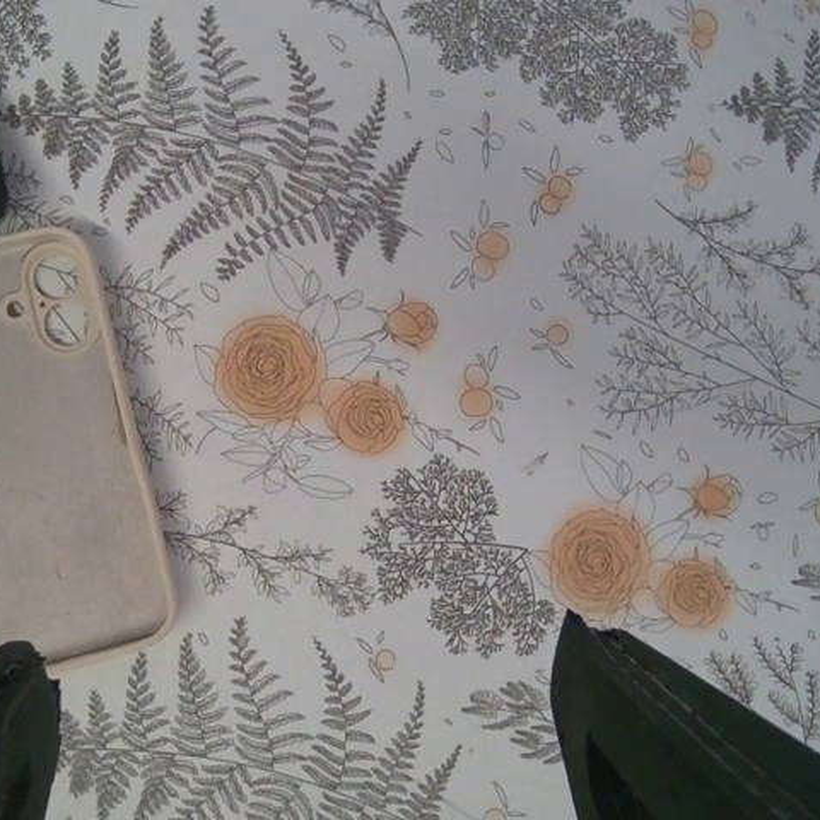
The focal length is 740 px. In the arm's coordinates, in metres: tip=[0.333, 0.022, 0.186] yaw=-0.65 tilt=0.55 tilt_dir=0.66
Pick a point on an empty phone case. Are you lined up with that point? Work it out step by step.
Empty phone case: pixel (26, 453)
Where the gripper would land: (254, 553)
Gap right in the image ≈ -0.081 m
Gap up in the image ≈ 0.037 m
Image right, in the arm's axes = (cos(yaw), sin(yaw)) = (cos(-0.65), sin(-0.65)) = (0.796, -0.605)
Image up, in the arm's axes = (-sin(yaw), cos(yaw)) = (0.605, 0.796)
Move = gap right × image right + gap up × image up = -0.081 × (0.796, -0.605) + 0.037 × (0.605, 0.796) = (-0.042, 0.078) m
Target = tip + move = (0.333, 0.022) + (-0.042, 0.078) = (0.291, 0.100) m
Length of the move = √((-0.042)² + 0.078²) = 0.089 m
Lined up (within 0.02 m)? 0.089 ≥ 0.02, so no
